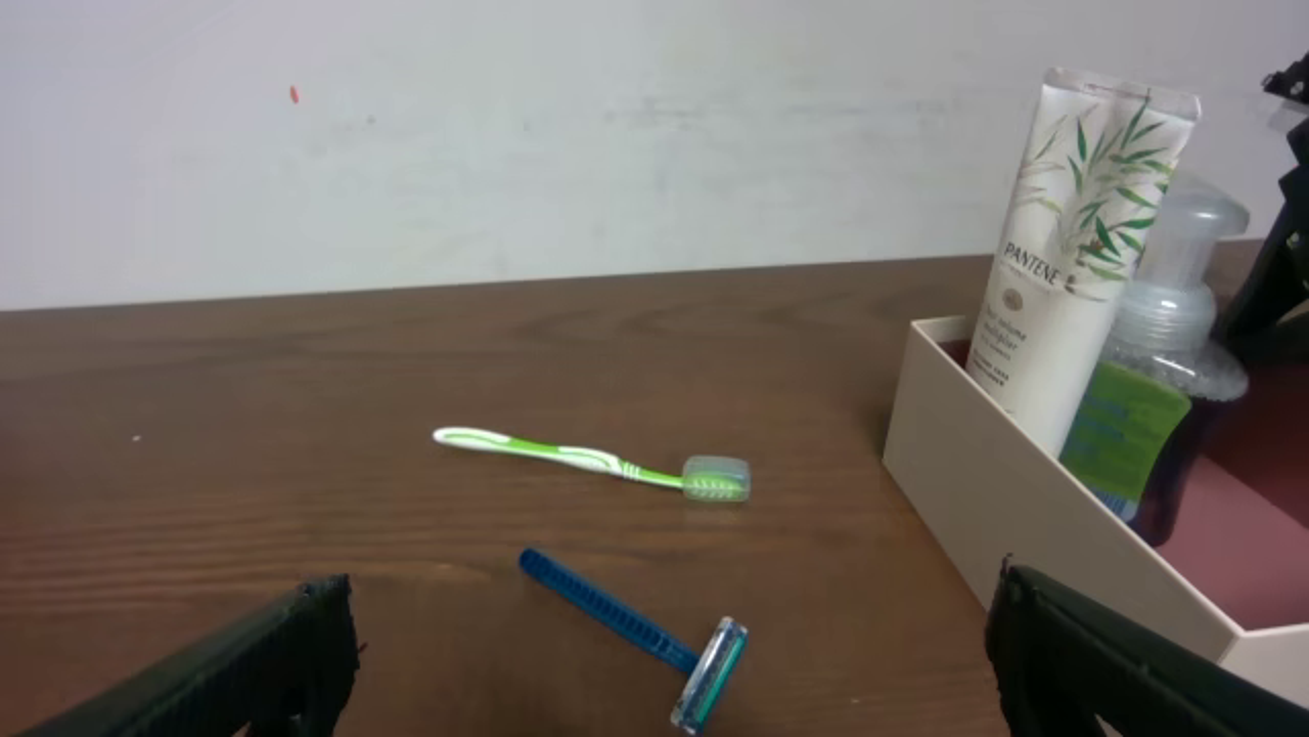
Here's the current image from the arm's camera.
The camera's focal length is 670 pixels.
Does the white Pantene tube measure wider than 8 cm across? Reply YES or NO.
NO
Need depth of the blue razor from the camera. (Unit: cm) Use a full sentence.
The z-distance from the camera to the blue razor is 28.7 cm.
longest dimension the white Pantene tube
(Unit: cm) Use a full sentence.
The real-world length of the white Pantene tube comes to approximately 12.7 cm.
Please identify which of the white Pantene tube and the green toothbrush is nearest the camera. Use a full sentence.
From the camera's viewpoint, the closer of the white Pantene tube and the green toothbrush is the white Pantene tube.
